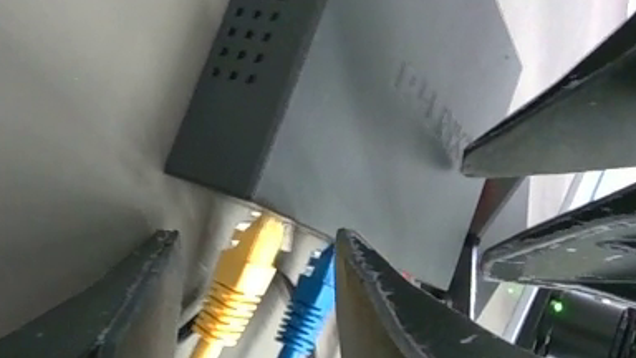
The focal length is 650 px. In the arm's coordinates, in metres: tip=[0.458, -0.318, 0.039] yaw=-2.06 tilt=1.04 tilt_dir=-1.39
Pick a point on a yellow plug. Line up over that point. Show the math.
Yellow plug: pixel (247, 267)
Where the gripper would land: (193, 226)
Gap right in the picture ≈ 0.005 m
Gap up in the picture ≈ -0.010 m
Picture right, in the arm's axes = (cos(yaw), sin(yaw)) = (cos(-2.06), sin(-2.06)) = (-0.470, -0.883)
Picture up, in the arm's axes = (-sin(yaw), cos(yaw)) = (0.883, -0.470)
Move = gap right · picture right + gap up · picture up = 0.005 · (-0.470, -0.883) + (-0.010) · (0.883, -0.470) = (-0.011, 0.000) m
Target = tip + move = (0.458, -0.318) + (-0.011, 0.000) = (0.447, -0.318) m
Distance to move = √((-0.011)² + 0.000²) = 0.011 m
Lined up to begin with (within 0.02 m)? 0.011 < 0.02, so yes
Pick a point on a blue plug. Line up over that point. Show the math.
Blue plug: pixel (307, 299)
Where the gripper would land: (193, 226)
Gap right in the picture ≈ 0.038 m
Gap up in the picture ≈ -0.034 m
Picture right, in the arm's axes = (cos(yaw), sin(yaw)) = (cos(-2.06), sin(-2.06)) = (-0.470, -0.883)
Picture up, in the arm's axes = (-sin(yaw), cos(yaw)) = (0.883, -0.470)
Move = gap right · picture right + gap up · picture up = 0.038 · (-0.470, -0.883) + (-0.034) · (0.883, -0.470) = (-0.048, -0.018) m
Target = tip + move = (0.458, -0.318) + (-0.048, -0.018) = (0.410, -0.336) m
Distance to move = √((-0.048)² + (-0.018)²) = 0.051 m
Lined up to begin with (within 0.02 m)? 0.051 ≥ 0.02, so no
